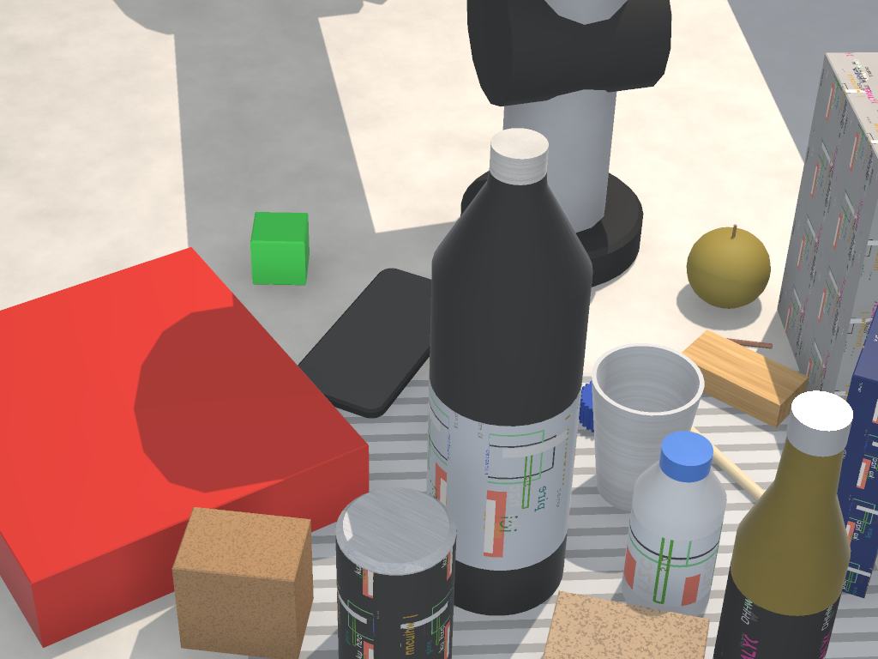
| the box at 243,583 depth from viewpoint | 37.2 inches |
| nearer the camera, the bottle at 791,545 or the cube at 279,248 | The bottle |
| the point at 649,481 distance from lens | 38.2 inches |
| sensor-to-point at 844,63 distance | 43.8 inches |
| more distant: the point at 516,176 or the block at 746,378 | The block at 746,378 |
